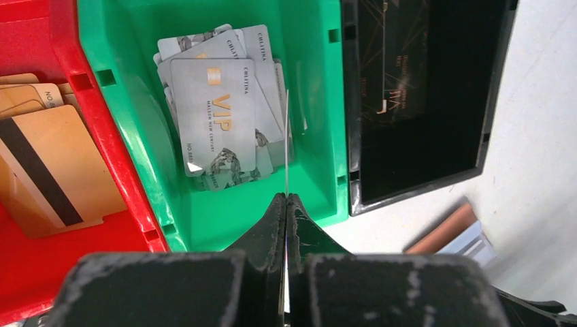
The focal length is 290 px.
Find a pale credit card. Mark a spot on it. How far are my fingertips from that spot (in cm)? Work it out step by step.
Where the fingertips would meet: at (286, 199), depth ≈ 14.9 cm
Pale credit card: at (215, 82), depth ≈ 19.7 cm
Forward = object depth - fingertip depth = 19.7 - 14.9 = 4.8 cm
Right of the fingertips ≈ -4.9 cm
Down from the fingertips ≈ -7.4 cm
Distance = √(forward² + right² + down²) = √(4.8² + (-4.9)² + (-7.4)²) = 10.1 cm
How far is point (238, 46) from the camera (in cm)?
19.3
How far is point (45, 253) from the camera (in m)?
0.203
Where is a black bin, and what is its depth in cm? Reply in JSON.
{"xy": [417, 148], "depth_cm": 24.9}
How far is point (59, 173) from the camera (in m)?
0.202
